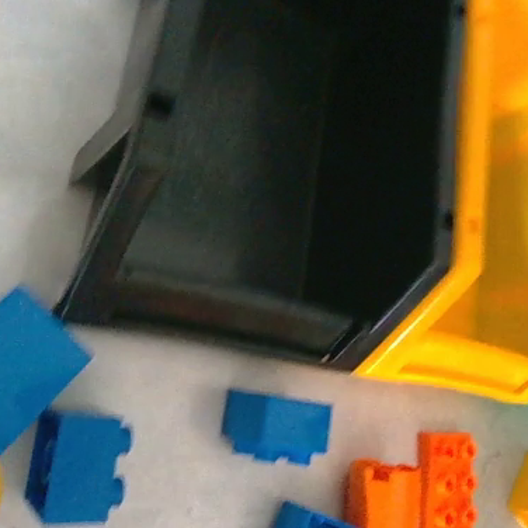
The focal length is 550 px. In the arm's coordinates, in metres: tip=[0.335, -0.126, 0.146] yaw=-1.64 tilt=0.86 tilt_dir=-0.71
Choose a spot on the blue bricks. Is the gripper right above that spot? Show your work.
Blue bricks: at (77, 466)
Spot straight below the gripper: (95, 421)
Gap right in the image ≈ -0.004 m
Gap up in the image ≈ -0.013 m
Image right, in the arm's axes = (cos(yaw), sin(yaw)) = (cos(-1.64), sin(-1.64)) = (-0.069, -0.998)
Image up, in the arm's axes = (-sin(yaw), cos(yaw)) = (0.998, -0.069)
Move = gap right × image right + gap up × image up = -0.004 × (-0.069, -0.998) + (-0.013) × (0.998, -0.069) = (-0.013, 0.005) m
New position = tip + move = (0.335, -0.126) + (-0.013, 0.005) = (0.322, -0.121) m
Length of the move = √((-0.013)² + 0.005²) = 0.014 m
Lined up (within 0.02 m)? 0.014 < 0.02, so yes
